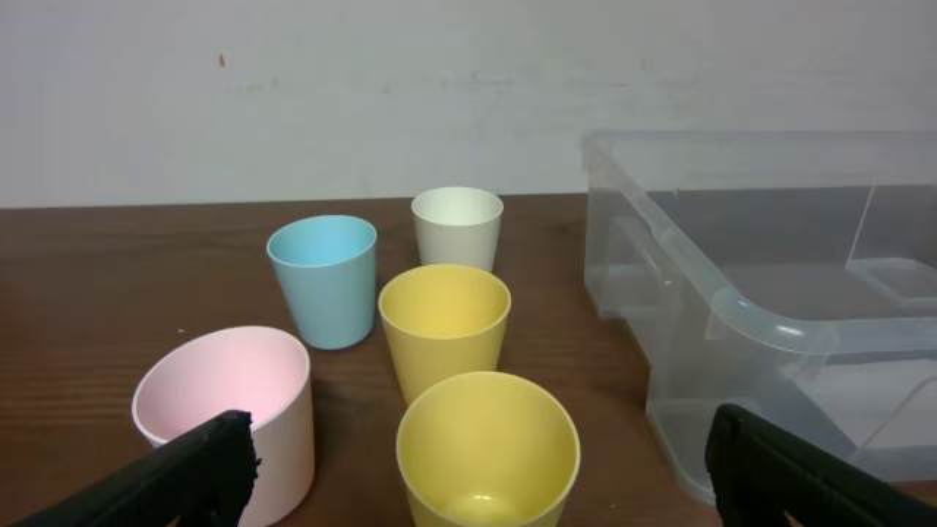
- true width of the light blue cup @ column 319, row 249 (millimetres): 66
- the light blue cup @ column 319, row 249 max extent (millimetres): 98
- the yellow cup @ column 444, row 302 distance from lens (millimetres): 318
